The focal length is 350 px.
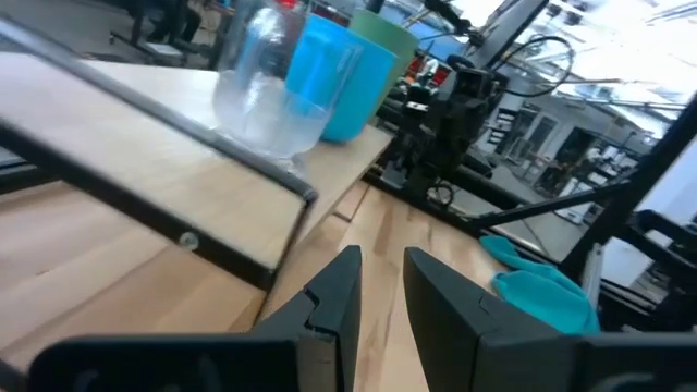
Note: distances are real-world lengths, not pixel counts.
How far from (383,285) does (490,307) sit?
0.368m

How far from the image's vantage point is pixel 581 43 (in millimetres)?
4202

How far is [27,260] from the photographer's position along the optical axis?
0.761 ft

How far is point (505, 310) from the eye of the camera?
0.065 meters

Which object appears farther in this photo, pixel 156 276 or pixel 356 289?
pixel 156 276

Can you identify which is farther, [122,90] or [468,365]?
[122,90]

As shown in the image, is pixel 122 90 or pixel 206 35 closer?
pixel 122 90

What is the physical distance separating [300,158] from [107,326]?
6.27 inches

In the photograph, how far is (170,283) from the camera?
261mm

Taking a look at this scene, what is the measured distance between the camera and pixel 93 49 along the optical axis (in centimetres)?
316.8

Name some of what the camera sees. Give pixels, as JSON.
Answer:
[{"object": "glass cup", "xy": [261, 88]}]

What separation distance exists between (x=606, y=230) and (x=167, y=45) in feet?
14.904

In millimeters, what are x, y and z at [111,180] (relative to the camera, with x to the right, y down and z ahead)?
(-92, -7, 134)

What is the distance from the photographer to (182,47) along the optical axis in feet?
13.285

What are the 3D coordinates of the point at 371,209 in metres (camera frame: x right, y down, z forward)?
(0.036, 0.018, 0.621)

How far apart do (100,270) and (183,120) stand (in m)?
0.187

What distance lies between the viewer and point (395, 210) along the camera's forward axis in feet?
2.189

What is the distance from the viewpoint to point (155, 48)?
12.409ft
